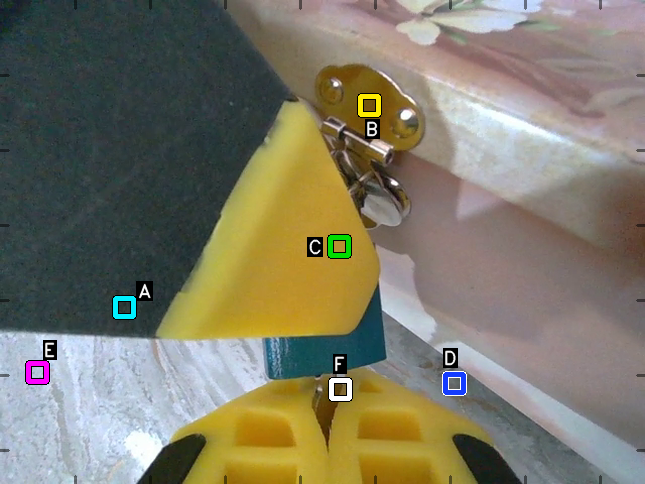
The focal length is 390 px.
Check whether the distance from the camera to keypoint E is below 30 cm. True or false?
true
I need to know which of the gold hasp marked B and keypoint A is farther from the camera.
the gold hasp marked B
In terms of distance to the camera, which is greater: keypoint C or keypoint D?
keypoint D
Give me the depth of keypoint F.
8.1 cm
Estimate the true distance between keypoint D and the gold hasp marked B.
12.9 cm
